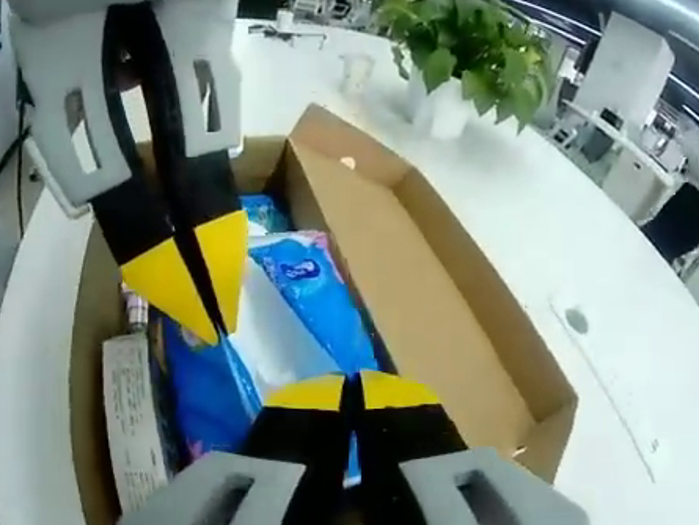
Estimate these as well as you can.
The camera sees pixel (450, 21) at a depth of 41.4 cm.
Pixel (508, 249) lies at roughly 40.5 cm from the camera.
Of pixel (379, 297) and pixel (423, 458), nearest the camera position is pixel (423, 458).
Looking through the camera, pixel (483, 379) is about 21.1 cm away.
